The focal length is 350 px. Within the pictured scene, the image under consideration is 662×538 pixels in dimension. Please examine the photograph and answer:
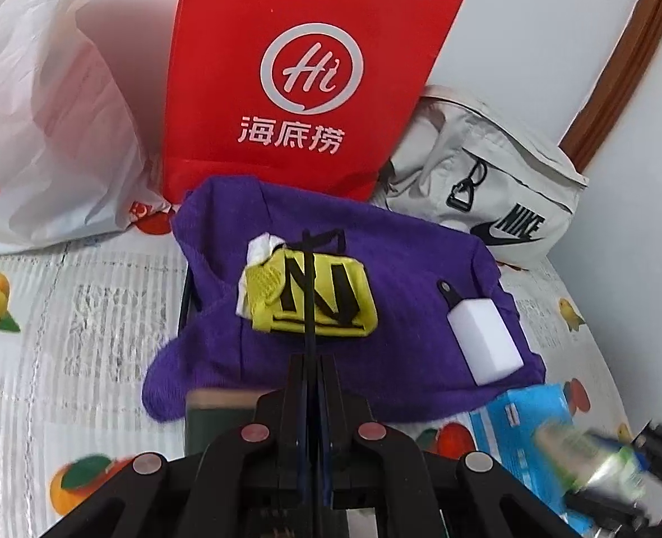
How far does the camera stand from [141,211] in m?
0.283

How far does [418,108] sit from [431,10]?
0.450 feet

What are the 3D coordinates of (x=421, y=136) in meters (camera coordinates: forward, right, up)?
(0.362, 0.104, 0.150)

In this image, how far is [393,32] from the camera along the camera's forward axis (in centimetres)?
23.5

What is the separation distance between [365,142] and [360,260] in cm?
11.9

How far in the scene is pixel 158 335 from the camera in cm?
22.6

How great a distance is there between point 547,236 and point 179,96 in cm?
49.9

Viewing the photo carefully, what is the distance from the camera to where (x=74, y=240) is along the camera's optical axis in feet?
0.795

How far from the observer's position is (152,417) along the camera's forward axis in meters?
0.184

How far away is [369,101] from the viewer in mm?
286

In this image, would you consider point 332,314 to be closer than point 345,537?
No

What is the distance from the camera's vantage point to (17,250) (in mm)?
195

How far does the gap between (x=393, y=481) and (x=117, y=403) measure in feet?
0.663

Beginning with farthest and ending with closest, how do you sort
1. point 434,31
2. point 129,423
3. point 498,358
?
point 498,358 > point 434,31 > point 129,423

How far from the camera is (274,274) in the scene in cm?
25.5

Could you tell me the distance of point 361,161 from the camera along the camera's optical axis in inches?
13.32

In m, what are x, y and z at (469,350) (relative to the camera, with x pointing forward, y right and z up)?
(0.306, 0.134, -0.077)

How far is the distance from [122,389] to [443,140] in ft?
1.226

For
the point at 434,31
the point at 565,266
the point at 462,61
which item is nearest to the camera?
the point at 434,31

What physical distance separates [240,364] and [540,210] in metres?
0.420

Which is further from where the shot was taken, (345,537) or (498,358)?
(498,358)

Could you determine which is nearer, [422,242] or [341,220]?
[341,220]

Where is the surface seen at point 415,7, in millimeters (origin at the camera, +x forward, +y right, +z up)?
(219, 74, 216)
